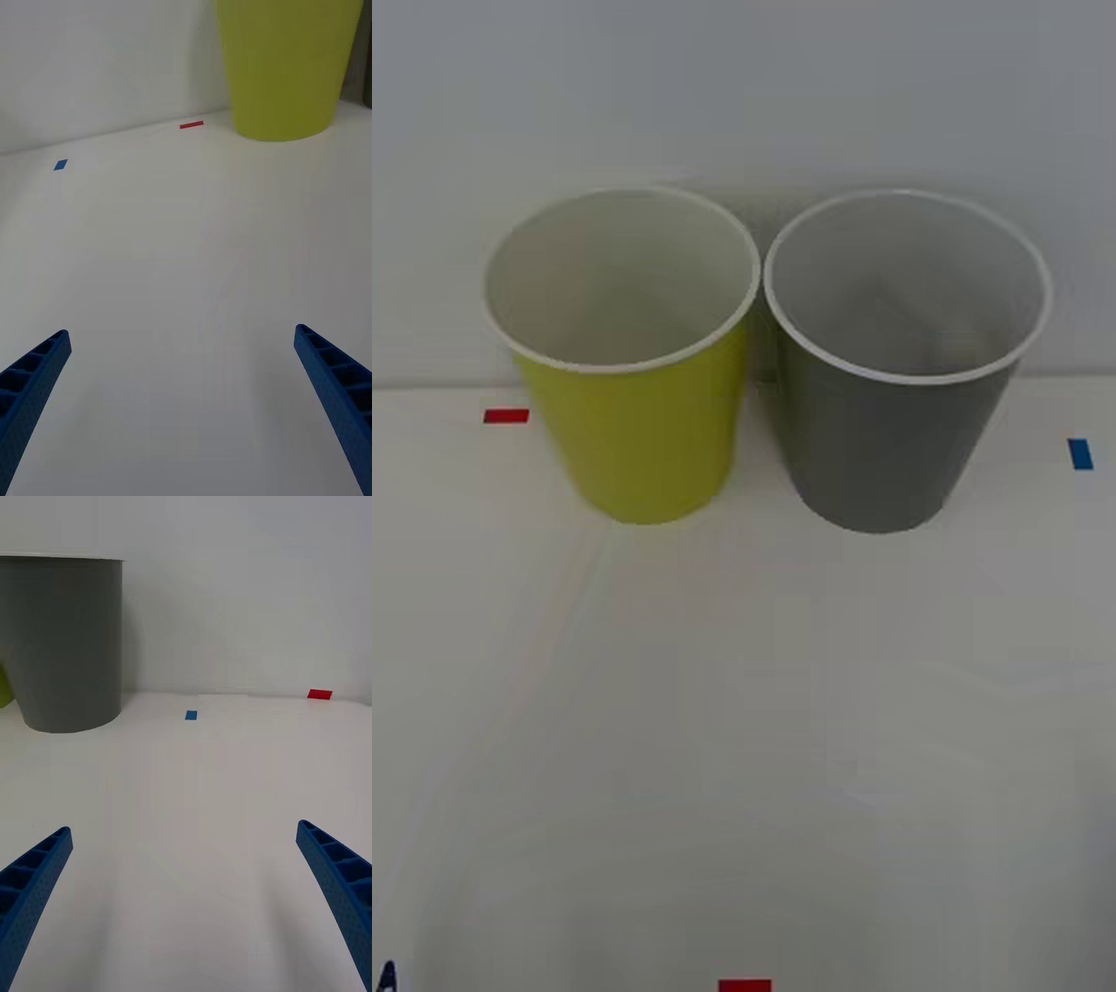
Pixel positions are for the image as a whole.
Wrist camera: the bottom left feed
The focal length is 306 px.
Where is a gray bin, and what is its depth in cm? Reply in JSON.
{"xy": [67, 643], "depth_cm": 38.5}
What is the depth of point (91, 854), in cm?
25.8
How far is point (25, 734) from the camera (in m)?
0.45
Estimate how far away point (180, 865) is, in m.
0.25
